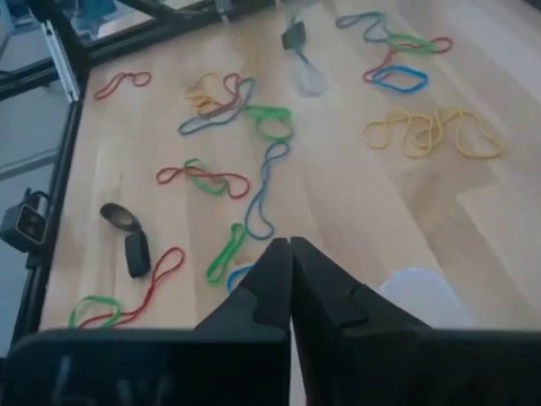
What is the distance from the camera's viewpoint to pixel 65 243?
0.455 metres

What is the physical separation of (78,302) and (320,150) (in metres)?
0.336

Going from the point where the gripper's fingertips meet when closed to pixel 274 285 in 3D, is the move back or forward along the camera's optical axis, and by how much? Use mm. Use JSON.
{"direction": "back", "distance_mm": 35}

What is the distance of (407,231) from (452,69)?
259 millimetres

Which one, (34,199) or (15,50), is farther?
(15,50)

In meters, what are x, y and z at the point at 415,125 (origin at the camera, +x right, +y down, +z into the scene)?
(0.172, -0.093, 0.446)

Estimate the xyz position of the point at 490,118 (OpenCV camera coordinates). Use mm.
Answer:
(251, -96, 429)

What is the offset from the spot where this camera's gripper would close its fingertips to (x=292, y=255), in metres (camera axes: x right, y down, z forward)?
(0.002, -0.004, -0.016)

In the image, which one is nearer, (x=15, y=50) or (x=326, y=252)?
(x=326, y=252)

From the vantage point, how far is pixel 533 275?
1.052 feet

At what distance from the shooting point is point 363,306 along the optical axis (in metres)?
0.067

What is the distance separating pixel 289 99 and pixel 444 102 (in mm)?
200

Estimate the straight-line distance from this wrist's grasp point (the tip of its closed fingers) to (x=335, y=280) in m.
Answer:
0.033

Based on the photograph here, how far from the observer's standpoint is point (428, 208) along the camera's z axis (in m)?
0.378

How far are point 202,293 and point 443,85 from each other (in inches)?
15.50

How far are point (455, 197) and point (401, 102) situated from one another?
0.519 feet

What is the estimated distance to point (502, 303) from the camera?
313mm

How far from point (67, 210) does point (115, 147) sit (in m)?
0.121

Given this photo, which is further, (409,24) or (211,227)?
(409,24)

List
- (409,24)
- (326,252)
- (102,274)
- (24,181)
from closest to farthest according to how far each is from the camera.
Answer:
(326,252) < (102,274) < (409,24) < (24,181)

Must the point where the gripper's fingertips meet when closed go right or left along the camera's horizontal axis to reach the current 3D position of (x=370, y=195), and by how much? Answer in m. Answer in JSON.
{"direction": "right", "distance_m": 0.104}

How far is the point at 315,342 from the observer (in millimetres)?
73

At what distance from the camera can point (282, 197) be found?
16.69 inches

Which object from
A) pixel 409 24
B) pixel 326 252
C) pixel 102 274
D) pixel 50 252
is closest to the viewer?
pixel 326 252

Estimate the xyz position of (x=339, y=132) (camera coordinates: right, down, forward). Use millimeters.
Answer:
(87, -89, 466)

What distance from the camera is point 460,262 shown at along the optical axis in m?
0.340

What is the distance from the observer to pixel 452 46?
0.515 meters
